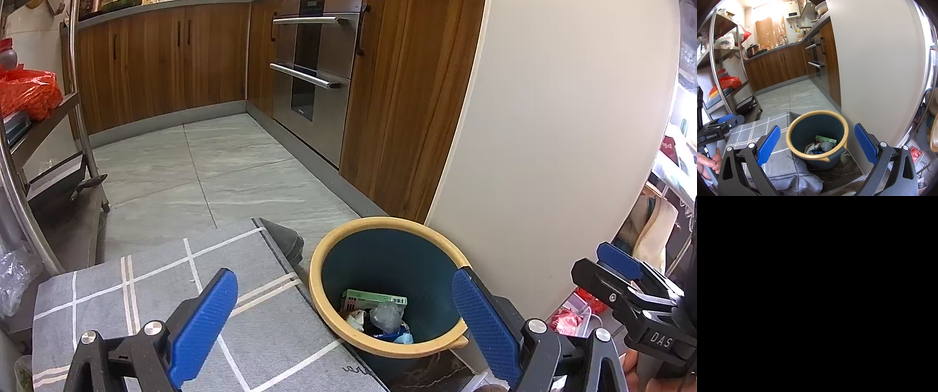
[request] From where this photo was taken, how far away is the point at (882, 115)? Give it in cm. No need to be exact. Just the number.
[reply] 19
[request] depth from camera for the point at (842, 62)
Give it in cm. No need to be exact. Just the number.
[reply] 31
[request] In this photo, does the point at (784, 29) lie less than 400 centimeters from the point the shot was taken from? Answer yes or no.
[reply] Yes.
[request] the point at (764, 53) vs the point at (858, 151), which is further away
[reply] point at (764, 53)
